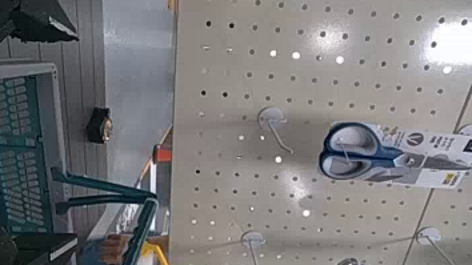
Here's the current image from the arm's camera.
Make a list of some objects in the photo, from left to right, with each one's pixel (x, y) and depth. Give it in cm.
- small black object: [99, 127]; 78.2 cm
- white pegboard hook: [271, 119]; 39.8 cm
- blue-handled scissors: [351, 149]; 32.3 cm

